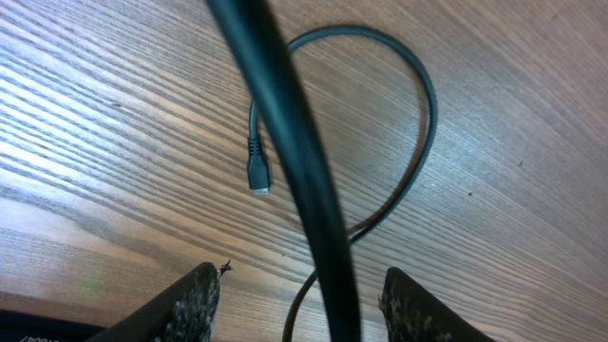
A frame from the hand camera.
Judging by eye, the spot at (497, 87) is 22.4 cm from the camera.
The range from the camera to the spot at (479, 308) is 35.2 cm.
Of the spot at (255, 282) and the spot at (423, 303), the more remote from the camera is the spot at (255, 282).
Straight-line distance, the spot at (497, 87) to the spot at (255, 282): 24.9 cm.
Judging by eye, the spot at (572, 211) is 30.1 cm from the camera.
Measured from the camera, the spot at (589, 205) is 30.2 cm away.
The camera sees the spot at (529, 28) at a depth of 20.7 cm.
